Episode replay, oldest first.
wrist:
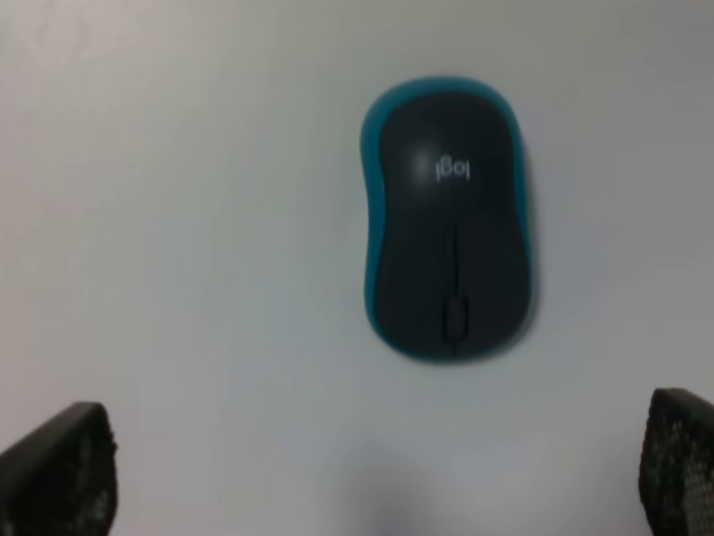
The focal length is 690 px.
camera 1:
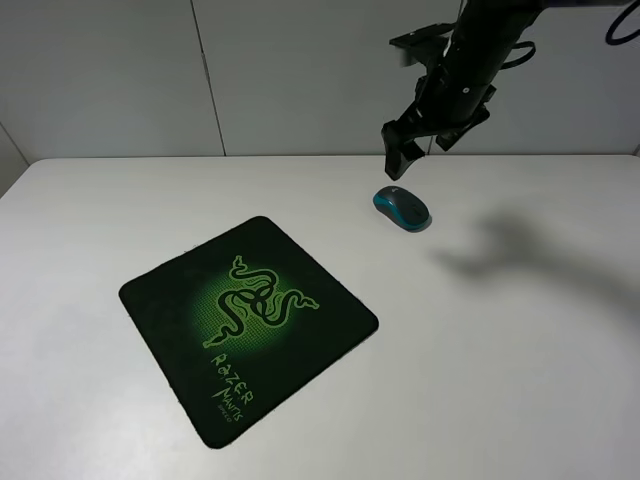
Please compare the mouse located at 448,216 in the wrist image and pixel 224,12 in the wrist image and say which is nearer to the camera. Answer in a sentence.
The closer one is the mouse located at 448,216 in the wrist image.
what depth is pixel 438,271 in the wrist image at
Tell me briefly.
About 21.9 cm.
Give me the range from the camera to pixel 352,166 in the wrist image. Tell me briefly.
About 25.9 cm.
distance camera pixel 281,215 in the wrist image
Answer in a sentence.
It's 25.8 cm away.
